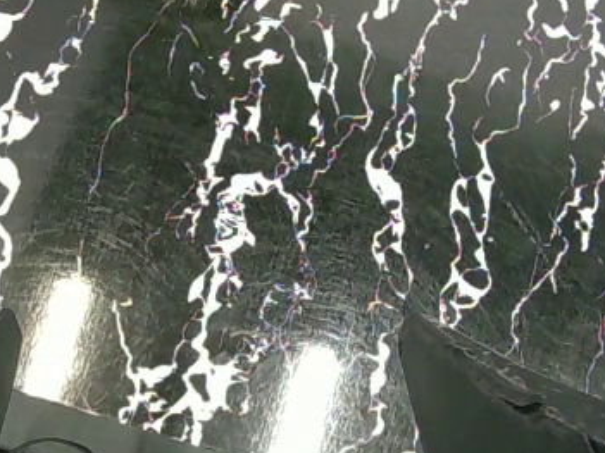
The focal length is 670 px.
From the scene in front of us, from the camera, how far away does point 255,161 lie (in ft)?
1.297

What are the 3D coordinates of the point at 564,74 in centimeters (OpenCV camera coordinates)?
(16.1, -9.4, 44.3)

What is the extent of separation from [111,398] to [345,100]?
22.1cm

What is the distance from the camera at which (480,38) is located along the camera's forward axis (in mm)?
435

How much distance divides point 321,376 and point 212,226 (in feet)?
0.346

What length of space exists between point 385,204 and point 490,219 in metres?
0.065

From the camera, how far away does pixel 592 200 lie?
43.3 centimetres

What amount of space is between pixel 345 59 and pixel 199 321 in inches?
7.10

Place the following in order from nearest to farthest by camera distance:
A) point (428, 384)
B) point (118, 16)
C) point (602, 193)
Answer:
point (428, 384) → point (118, 16) → point (602, 193)

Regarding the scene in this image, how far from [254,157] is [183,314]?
10.0 cm

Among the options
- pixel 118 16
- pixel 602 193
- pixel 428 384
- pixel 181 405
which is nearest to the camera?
pixel 428 384

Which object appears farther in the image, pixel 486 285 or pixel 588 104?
pixel 588 104

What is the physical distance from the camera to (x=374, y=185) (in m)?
0.407

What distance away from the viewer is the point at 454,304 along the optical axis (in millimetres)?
406

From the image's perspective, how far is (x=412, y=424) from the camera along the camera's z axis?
39.0 cm

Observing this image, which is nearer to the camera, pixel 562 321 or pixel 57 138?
pixel 57 138

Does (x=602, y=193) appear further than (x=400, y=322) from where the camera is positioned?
Yes

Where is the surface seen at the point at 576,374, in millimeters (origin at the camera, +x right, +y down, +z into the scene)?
(160, 88, 414)

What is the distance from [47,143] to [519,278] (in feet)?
0.946

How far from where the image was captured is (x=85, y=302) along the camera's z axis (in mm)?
364

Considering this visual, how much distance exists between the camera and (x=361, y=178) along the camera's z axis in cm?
40.6

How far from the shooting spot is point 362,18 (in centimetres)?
42.2

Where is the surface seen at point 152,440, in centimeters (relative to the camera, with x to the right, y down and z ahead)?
(-8.4, 12.0, 36.5)
